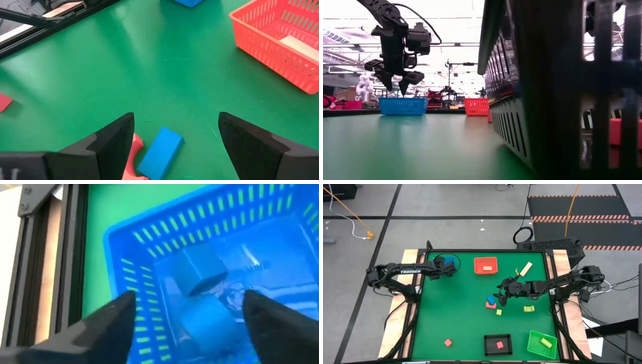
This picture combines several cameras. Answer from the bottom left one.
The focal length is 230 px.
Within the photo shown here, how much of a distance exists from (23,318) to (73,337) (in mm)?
208

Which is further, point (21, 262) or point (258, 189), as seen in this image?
point (21, 262)

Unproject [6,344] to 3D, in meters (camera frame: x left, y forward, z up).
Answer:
(0.151, 0.234, -0.069)

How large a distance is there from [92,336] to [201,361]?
0.129 meters

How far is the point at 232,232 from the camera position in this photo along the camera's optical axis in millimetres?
189

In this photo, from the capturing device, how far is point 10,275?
0.841 ft

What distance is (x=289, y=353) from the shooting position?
7.2cm

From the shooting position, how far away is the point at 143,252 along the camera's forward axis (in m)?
0.196

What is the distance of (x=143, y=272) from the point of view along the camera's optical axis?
19.4cm

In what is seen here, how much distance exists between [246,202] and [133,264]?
0.097 meters

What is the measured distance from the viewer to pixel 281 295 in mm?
168

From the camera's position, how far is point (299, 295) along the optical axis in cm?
16.4

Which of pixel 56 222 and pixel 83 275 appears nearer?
pixel 83 275

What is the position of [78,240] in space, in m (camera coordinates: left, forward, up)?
(0.088, 0.252, 0.037)

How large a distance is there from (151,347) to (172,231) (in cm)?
8.8

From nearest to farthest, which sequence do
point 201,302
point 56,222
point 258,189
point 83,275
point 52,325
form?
point 258,189, point 201,302, point 52,325, point 83,275, point 56,222

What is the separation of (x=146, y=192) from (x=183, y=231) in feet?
0.296

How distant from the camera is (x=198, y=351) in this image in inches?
7.05

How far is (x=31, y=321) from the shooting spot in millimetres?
244

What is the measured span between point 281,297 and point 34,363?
0.557 ft

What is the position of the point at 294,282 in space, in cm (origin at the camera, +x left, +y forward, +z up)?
(-10.1, 16.7, -0.6)

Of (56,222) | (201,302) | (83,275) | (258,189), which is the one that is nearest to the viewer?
(258,189)

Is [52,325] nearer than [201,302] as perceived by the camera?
No
